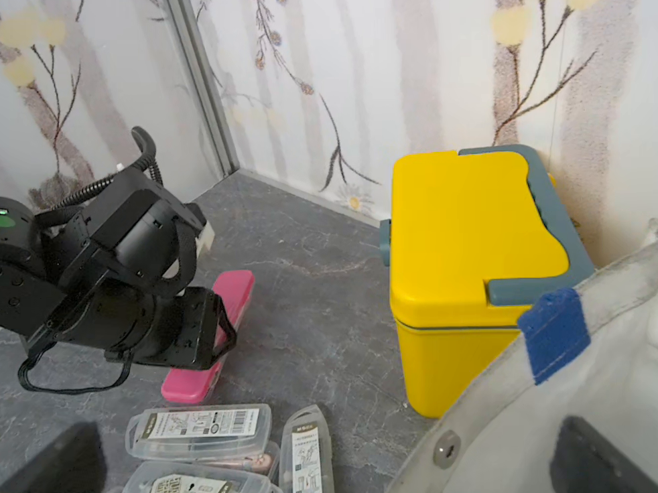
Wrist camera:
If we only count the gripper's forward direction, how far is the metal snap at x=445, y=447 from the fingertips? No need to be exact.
0.06 m
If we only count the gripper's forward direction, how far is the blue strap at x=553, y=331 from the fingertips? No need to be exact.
0.10 m
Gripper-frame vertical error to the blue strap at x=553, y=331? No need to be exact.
down: 0.06 m
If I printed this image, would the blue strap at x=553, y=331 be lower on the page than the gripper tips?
no
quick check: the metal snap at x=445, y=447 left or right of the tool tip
right
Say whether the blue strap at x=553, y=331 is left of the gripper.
no
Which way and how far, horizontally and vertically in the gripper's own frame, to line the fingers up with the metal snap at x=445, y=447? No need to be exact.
right: 0.05 m, down: 0.09 m
